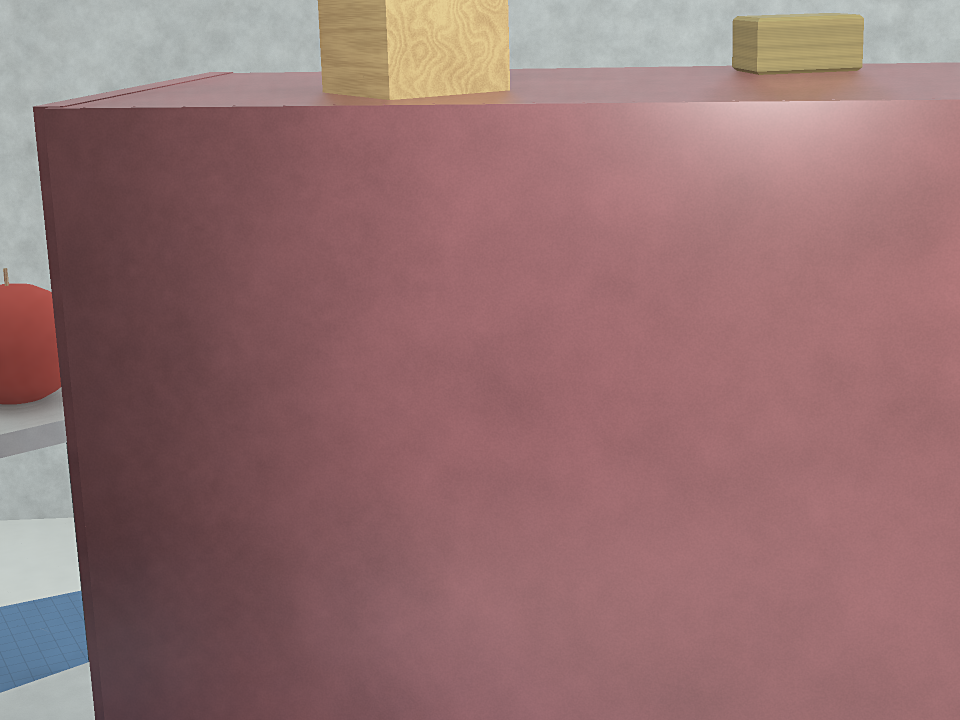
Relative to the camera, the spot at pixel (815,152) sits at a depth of 0.51 m.
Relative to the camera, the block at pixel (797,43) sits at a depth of 0.62 m.
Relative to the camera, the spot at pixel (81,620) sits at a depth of 1.19 m.
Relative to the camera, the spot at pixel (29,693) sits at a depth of 1.04 m.
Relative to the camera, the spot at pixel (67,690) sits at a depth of 1.04 m.
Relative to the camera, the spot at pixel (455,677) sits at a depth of 0.59 m.
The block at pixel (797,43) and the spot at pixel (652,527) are 0.21 m apart.
